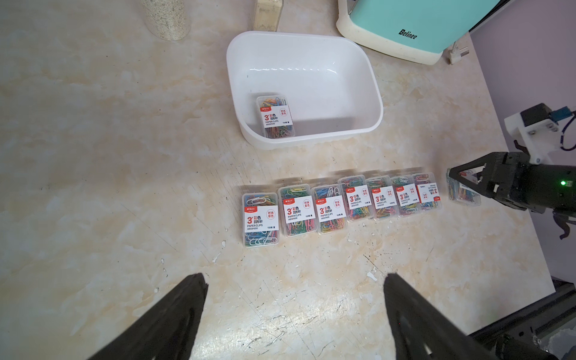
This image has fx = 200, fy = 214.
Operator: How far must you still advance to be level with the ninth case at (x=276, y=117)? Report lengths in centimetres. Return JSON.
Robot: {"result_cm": 25.3}
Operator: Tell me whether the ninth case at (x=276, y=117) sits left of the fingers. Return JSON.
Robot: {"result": true}
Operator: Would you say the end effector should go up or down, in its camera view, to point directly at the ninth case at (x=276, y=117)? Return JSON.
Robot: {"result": "up"}
